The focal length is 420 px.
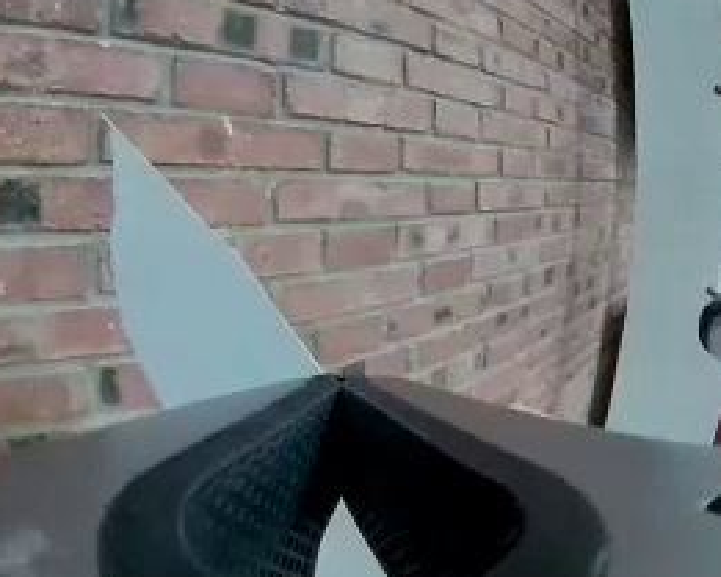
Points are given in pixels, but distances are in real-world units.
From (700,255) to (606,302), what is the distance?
0.305 metres

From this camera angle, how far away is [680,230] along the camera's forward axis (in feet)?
3.162

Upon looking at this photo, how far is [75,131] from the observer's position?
285 mm

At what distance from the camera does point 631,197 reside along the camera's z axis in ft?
3.981

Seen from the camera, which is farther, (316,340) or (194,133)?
(316,340)

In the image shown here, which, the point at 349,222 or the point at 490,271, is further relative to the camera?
the point at 490,271

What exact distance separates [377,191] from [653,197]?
91.8 centimetres

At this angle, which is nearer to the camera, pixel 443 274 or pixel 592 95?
pixel 443 274

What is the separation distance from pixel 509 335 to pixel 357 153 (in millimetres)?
514

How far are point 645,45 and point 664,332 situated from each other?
78.7 cm

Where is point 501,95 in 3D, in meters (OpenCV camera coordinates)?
(0.249, -0.321, 0.647)

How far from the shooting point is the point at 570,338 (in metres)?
1.036

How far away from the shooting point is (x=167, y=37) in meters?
0.307

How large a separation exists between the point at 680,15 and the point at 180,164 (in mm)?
1260

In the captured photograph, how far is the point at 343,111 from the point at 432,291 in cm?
30.0

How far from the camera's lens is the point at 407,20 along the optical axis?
0.480 m

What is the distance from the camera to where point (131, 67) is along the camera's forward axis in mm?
296

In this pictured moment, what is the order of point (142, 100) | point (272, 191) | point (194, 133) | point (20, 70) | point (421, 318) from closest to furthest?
1. point (20, 70)
2. point (142, 100)
3. point (194, 133)
4. point (272, 191)
5. point (421, 318)

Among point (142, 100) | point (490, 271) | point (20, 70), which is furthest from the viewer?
point (490, 271)

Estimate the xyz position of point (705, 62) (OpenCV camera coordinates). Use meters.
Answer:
(0.904, -0.513, 0.798)

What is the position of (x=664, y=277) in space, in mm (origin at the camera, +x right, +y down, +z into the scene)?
(818, 9, 1023)

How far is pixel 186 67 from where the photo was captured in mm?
327

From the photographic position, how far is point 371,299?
1.811 ft
